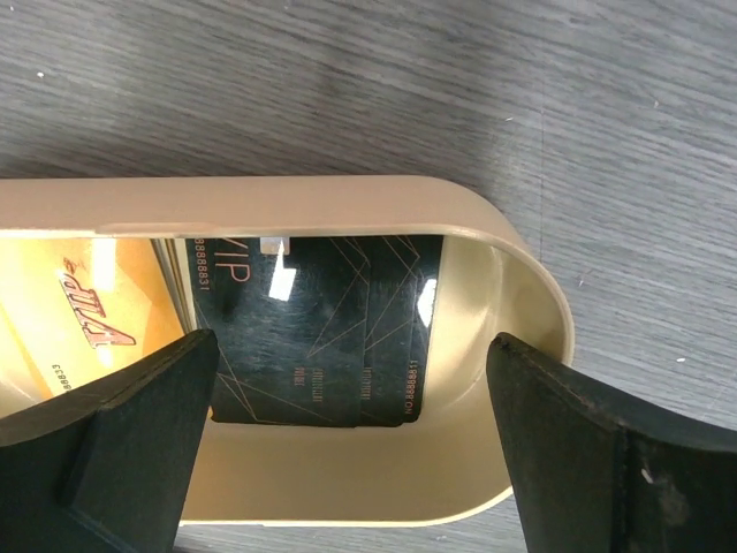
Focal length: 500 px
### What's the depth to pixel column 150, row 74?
approx. 0.129 meters

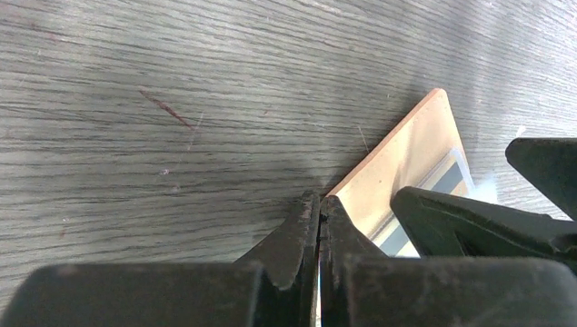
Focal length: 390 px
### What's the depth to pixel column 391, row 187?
approx. 0.170 meters

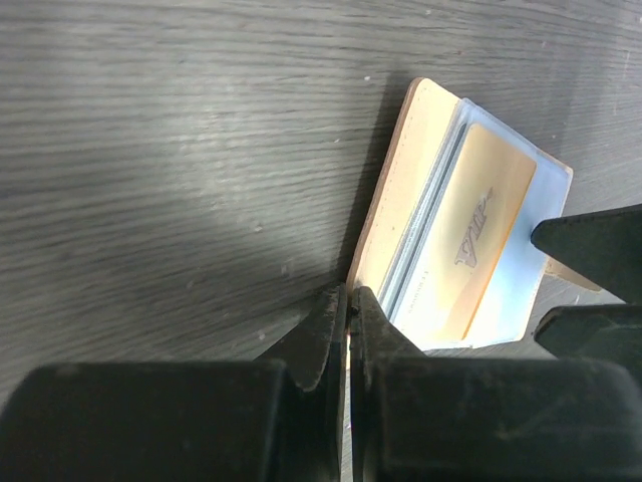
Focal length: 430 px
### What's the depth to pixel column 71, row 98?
approx. 0.089 meters

